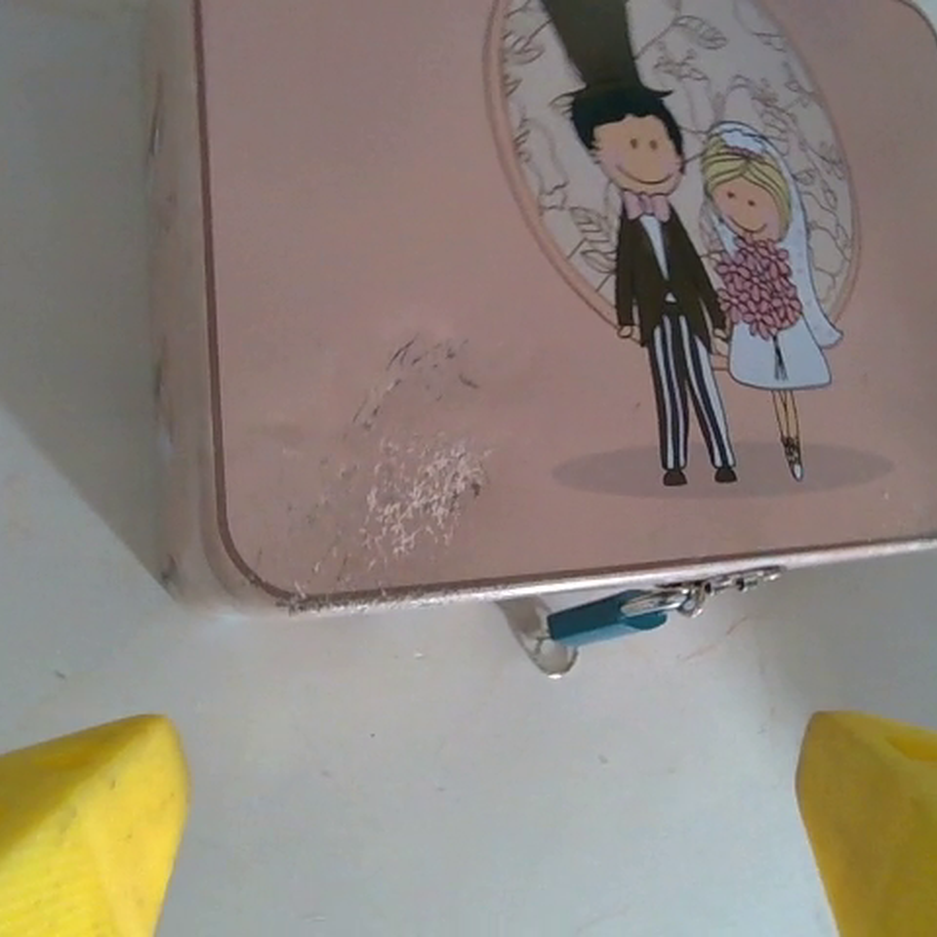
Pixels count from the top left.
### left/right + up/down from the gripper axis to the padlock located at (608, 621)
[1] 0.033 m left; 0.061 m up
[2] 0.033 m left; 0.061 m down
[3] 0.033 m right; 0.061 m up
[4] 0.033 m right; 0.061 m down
4

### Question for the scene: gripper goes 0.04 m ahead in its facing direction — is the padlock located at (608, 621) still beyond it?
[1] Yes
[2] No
1

